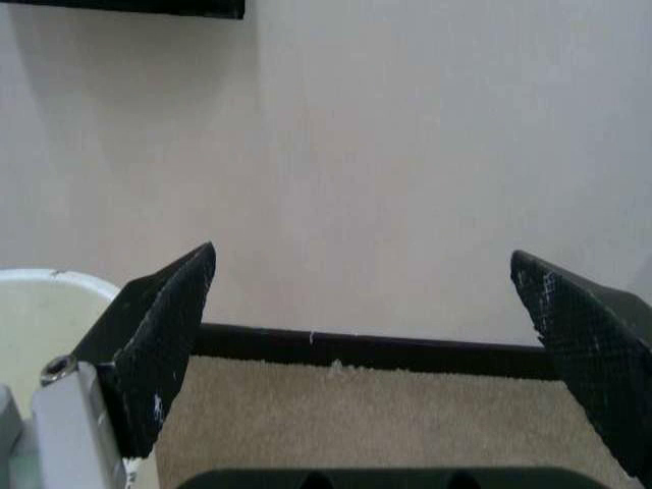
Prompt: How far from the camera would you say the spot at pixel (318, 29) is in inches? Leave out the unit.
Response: 15.4

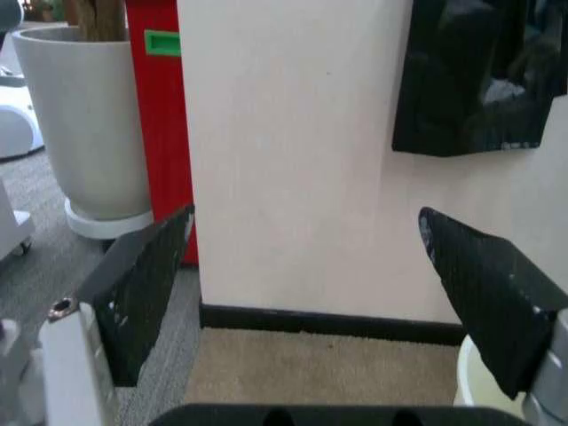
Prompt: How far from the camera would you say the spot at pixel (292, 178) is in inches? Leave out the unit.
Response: 24.0

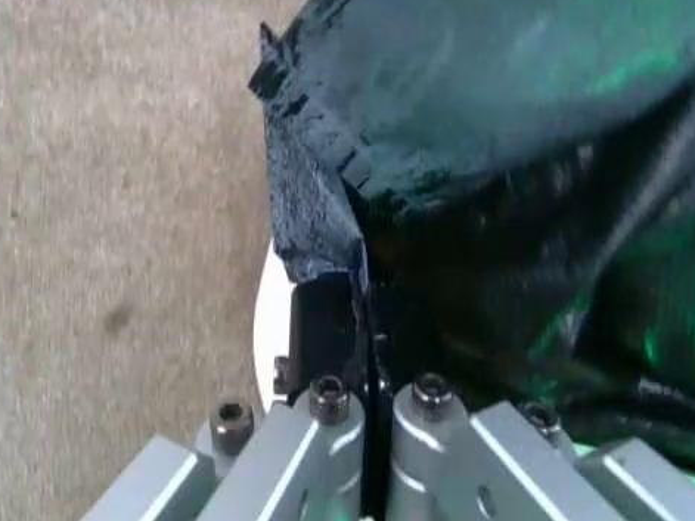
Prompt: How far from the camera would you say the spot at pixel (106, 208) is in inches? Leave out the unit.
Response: 13.0

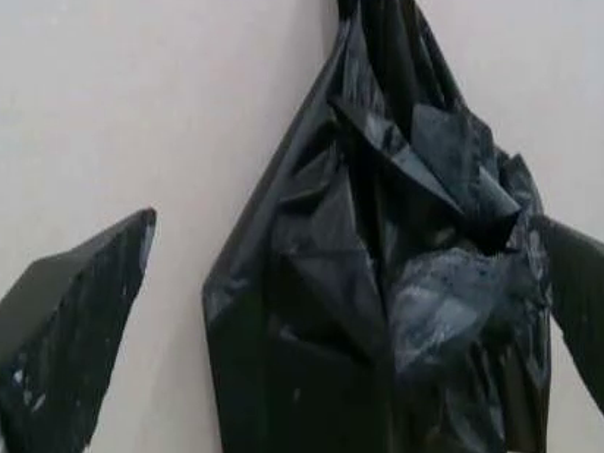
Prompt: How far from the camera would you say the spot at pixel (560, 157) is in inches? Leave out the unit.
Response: 20.2

